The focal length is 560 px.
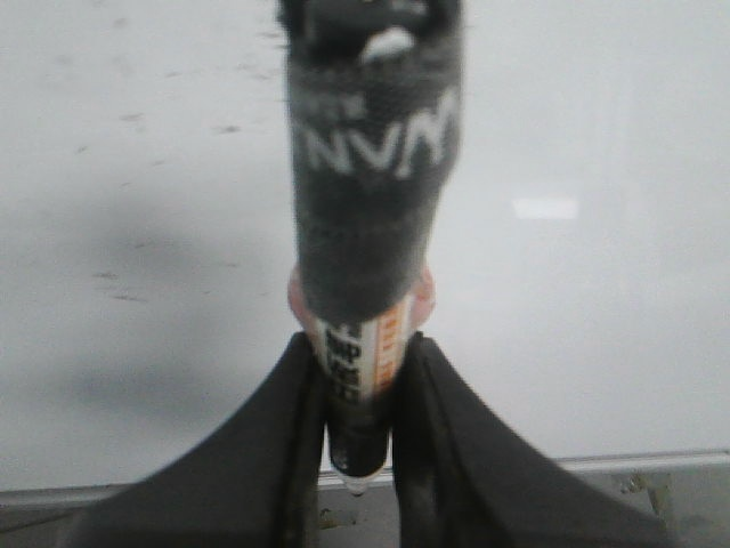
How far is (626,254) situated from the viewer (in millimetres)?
221

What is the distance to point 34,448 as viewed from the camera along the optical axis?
0.309 m

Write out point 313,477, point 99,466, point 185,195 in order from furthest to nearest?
point 99,466 > point 185,195 > point 313,477

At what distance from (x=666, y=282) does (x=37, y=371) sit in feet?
0.928

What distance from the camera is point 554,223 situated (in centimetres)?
21.1

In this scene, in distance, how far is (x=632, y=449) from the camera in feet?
1.064

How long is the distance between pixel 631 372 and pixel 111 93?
0.832 ft

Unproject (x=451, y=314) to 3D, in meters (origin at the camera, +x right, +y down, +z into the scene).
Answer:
(0.037, 0.029, 0.244)

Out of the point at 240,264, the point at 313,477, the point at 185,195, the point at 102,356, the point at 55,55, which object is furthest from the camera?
the point at 102,356

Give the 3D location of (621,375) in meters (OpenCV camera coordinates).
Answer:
(0.124, 0.061, 0.275)

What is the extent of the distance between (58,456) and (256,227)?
0.683ft

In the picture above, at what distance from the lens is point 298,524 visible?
6.3 centimetres

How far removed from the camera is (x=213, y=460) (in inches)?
2.59

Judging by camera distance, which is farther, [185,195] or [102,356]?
[102,356]

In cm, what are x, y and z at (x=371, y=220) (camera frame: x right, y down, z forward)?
(0.1, -0.3, 6.3)

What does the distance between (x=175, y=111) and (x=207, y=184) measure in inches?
1.12

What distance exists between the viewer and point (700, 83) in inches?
6.87

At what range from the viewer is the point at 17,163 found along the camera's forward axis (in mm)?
184

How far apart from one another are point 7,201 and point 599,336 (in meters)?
0.244

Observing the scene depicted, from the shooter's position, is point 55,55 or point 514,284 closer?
point 55,55

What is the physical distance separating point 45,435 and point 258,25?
0.843 ft

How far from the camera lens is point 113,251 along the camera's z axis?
209 millimetres

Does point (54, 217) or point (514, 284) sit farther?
point (514, 284)
